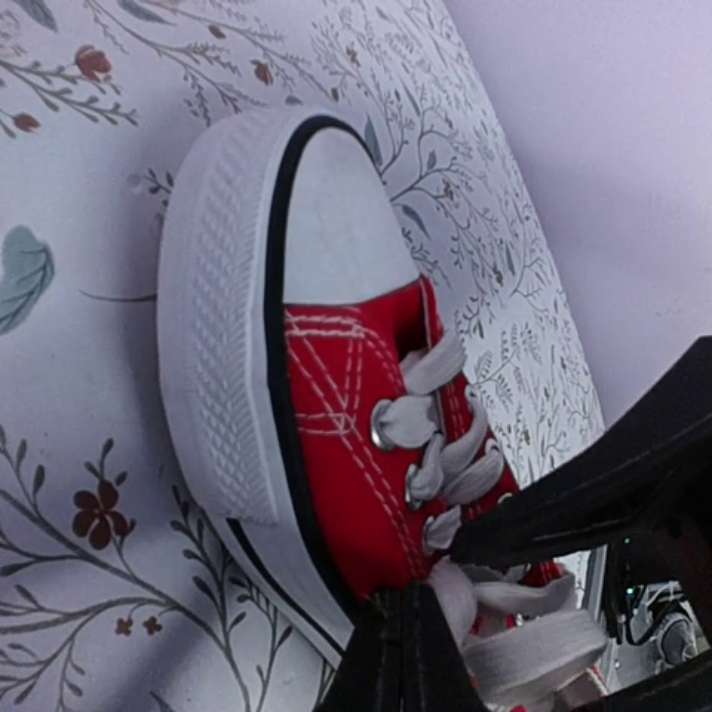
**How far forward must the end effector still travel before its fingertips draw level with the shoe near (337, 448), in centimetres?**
0.9

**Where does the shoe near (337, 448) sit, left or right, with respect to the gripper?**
left

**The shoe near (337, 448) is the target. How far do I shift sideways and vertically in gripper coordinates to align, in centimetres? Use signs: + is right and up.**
(-1.1, 3.4)

